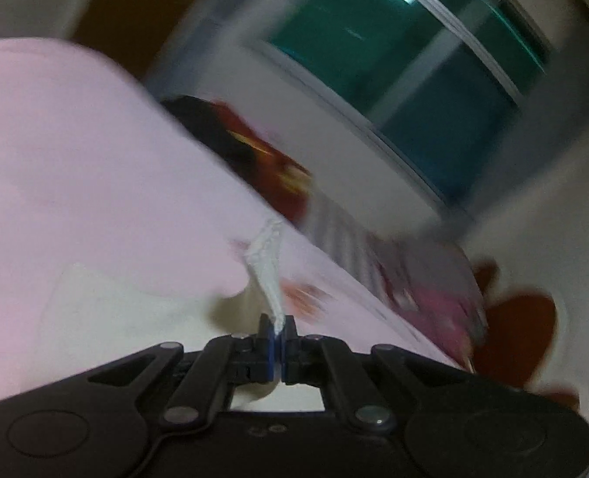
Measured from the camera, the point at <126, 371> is 0.08 meters away.
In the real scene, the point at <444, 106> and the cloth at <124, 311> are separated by 1.95 meters, point to point.
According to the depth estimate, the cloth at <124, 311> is 0.20 meters from the camera.
